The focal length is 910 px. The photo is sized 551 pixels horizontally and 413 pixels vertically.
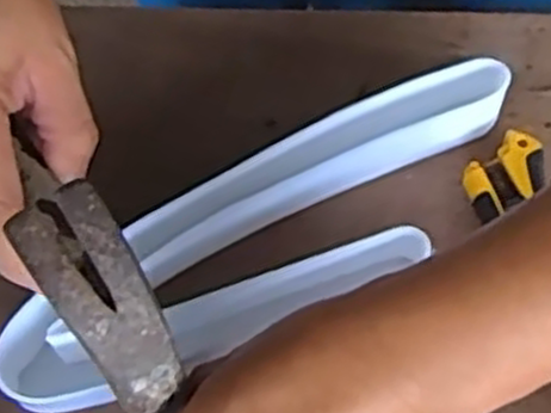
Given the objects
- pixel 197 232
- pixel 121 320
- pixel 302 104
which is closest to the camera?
pixel 121 320

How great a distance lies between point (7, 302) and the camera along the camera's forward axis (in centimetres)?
46.4

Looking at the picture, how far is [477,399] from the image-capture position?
317mm

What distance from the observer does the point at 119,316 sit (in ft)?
1.020

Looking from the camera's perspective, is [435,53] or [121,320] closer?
[121,320]

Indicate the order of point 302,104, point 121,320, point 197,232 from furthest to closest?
1. point 302,104
2. point 197,232
3. point 121,320

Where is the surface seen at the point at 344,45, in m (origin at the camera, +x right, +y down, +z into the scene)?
(0.038, -0.089, 0.504)

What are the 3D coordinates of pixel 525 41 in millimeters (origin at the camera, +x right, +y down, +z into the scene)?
(139, -92, 505)

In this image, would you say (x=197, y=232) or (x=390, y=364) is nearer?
(x=390, y=364)

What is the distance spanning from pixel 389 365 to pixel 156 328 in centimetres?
8.2

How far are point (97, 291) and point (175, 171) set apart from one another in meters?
0.192

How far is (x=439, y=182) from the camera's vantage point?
47.2cm

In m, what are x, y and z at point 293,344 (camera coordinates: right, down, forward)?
(0.007, 0.051, 0.336)

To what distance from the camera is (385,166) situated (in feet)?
1.544

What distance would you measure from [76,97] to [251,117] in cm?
13.5

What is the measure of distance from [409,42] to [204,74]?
4.59 inches

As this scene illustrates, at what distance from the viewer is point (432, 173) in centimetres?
47.4

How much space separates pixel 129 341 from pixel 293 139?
16.9 cm

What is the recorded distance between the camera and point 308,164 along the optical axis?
0.456 metres

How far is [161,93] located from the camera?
0.516 metres

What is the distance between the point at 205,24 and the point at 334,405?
28.0cm

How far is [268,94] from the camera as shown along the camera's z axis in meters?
0.501
